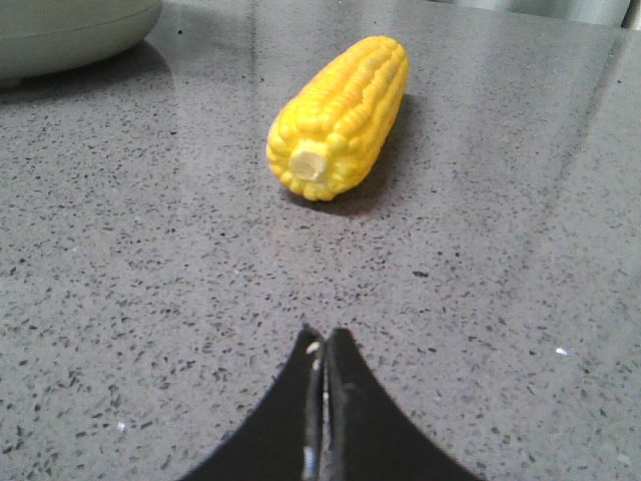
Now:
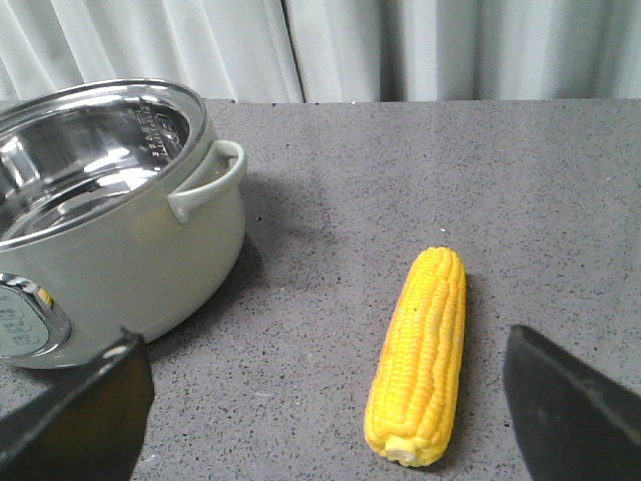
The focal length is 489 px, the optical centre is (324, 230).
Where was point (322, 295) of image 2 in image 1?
[239, 87]
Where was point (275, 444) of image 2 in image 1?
[149, 177]
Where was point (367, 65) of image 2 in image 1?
out of view
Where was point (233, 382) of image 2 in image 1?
[109, 129]
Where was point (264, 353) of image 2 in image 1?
[156, 115]
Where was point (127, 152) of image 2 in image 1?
out of view
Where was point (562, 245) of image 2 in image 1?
[508, 89]
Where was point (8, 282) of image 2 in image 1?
out of view
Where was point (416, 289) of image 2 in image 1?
[353, 48]
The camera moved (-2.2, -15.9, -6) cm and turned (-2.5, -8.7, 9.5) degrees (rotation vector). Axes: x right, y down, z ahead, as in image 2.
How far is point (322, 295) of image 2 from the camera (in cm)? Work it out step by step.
Match in image 1: (239, 87)
Lens distortion: small
Without the rotation = (239, 87) rotated by (2.5, 8.7, -9.5) degrees = (289, 76)
Shift in y = 76 - 295 = -219 px
Pixels from centre = 76 - 230 = -154 px
Depth = (focal length · move down - pixels from centre · move ahead) / shift = (489 · (-15.9) - (-154) · (-6)) / (-219) = (-7775.1 - 924) / (-219) = -8699.1 / (-219) = 39.7 cm
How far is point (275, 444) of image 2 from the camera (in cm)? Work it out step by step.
Match in image 1: (149, 177)
Lens distortion: small
Without the rotation = (149, 177) rotated by (2.5, 8.7, -9.5) degrees = (220, 181)
Shift in y = 181 - 444 = -263 px
Pixels from centre = 181 - 230 = -49 px
Depth = (focal length · move down - pixels from centre · move ahead) / shift = (489 · (-15.9) - (-49) · (-6)) / (-263) = (-7775.1 - 294) / (-263) = -8069.1 / (-263) = 30.7 cm
